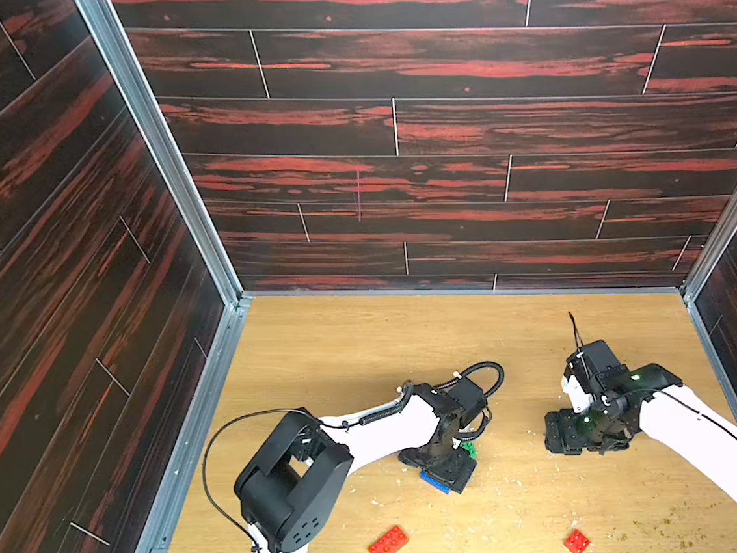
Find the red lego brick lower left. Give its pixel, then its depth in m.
(391, 543), 0.829 m
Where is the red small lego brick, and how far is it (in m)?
(577, 543), 0.826 m
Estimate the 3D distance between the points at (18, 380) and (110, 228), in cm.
30.1
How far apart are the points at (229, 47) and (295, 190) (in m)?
0.28
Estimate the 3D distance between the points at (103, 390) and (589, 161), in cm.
99.1
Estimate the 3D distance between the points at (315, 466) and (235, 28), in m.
0.74
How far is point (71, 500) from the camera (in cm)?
72.3
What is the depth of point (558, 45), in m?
0.80
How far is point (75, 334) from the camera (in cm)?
72.1
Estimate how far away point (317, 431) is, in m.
0.53
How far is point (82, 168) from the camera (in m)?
0.75
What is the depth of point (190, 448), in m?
0.99
